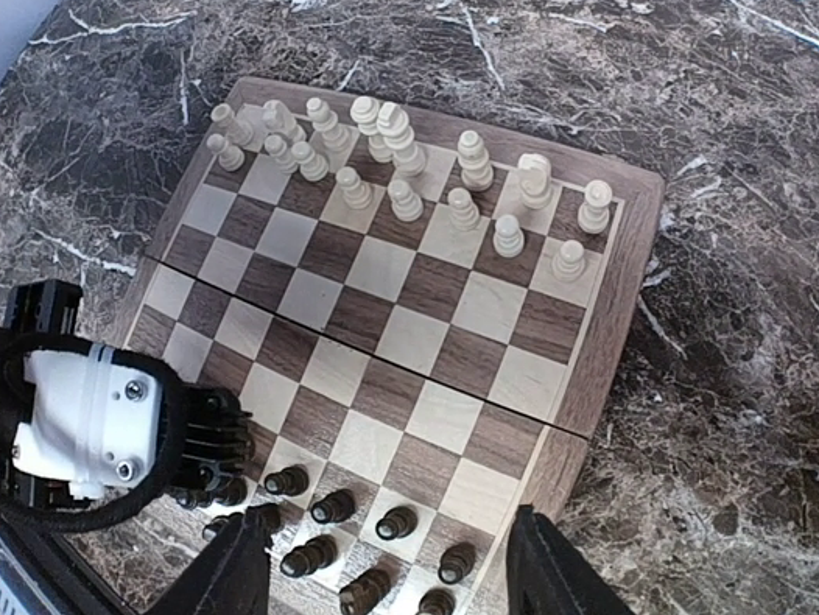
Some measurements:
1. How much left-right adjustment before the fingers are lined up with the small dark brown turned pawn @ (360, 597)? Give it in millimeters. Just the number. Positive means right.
-12
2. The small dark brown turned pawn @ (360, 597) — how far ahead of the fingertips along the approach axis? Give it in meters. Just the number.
0.062
